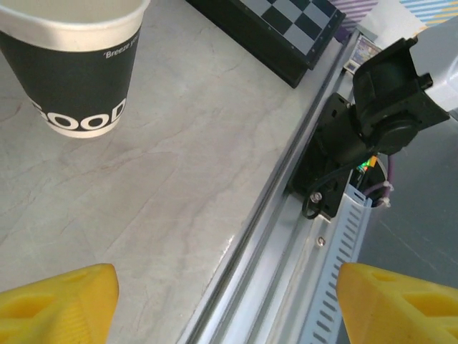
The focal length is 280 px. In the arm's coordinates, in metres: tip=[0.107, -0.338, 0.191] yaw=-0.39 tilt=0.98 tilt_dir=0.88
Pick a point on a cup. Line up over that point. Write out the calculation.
Cup: pixel (78, 72)
Where the gripper would land: (146, 299)
Offset right in the picture ≈ -0.069 m
Offset up in the picture ≈ 0.110 m
Picture right, in the arm's axes = (cos(yaw), sin(yaw)) = (cos(-0.39), sin(-0.39)) = (0.925, -0.380)
Picture up, in the arm's axes = (-sin(yaw), cos(yaw)) = (0.380, 0.925)
Move = offset right × picture right + offset up × picture up = -0.069 × (0.925, -0.380) + 0.110 × (0.380, 0.925) = (-0.022, 0.128) m
Target = tip + move = (0.107, -0.338) + (-0.022, 0.128) = (0.085, -0.210) m
Length of the move = √((-0.022)² + 0.128²) = 0.130 m
Lined up before the move (within 0.02 m)? 0.130 ≥ 0.02, so no
